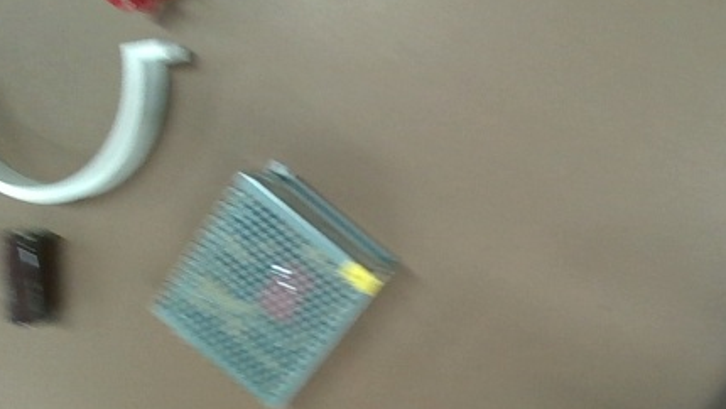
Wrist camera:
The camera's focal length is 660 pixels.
In camera coordinates, the white curved strip seen at (147, 58) has a depth of 39 centimetres.
The camera sees the dark brown electrolytic capacitor seen at (31, 250) at a depth of 44 centimetres.
The longest measurement of the dark brown electrolytic capacitor seen at (31, 250) is around 6 centimetres.
